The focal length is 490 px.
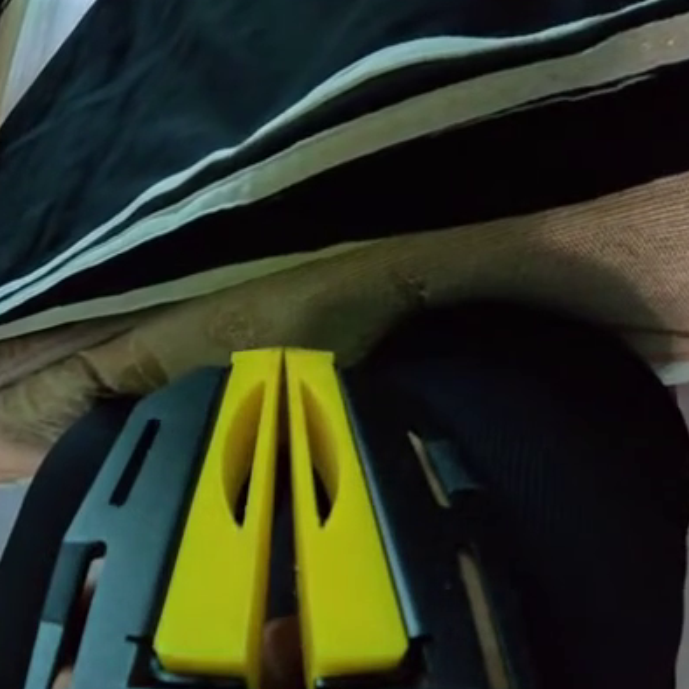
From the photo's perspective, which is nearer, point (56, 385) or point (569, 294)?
point (569, 294)

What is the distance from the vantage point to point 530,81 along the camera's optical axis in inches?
4.92

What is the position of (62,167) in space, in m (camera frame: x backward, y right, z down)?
(-0.375, -0.246, -0.163)

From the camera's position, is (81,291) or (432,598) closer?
(432,598)

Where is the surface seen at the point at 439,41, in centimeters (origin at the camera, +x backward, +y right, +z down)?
(-13.6, 3.1, -9.4)

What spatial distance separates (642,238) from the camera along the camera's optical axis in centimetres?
17.4

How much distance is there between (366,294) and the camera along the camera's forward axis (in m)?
0.228

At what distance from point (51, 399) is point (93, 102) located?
0.271m

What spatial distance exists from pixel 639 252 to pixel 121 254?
0.247 m

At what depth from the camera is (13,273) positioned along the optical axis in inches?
15.16

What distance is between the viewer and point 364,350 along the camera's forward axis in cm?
25.0

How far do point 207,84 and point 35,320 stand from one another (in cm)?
22.4

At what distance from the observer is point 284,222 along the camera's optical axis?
0.620 feet

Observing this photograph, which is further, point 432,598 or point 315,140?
point 315,140

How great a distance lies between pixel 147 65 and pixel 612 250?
33.6 centimetres

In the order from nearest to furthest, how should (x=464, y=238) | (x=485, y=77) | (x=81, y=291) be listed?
1. (x=485, y=77)
2. (x=464, y=238)
3. (x=81, y=291)

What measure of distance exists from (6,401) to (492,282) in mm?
480

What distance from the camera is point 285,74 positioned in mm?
221

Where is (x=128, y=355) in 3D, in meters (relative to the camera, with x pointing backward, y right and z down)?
(-0.321, -0.151, 0.006)

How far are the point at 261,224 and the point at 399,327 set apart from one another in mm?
80

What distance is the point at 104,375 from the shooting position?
0.345m

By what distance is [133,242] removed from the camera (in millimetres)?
235

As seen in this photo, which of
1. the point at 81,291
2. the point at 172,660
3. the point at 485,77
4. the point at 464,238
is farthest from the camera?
the point at 81,291
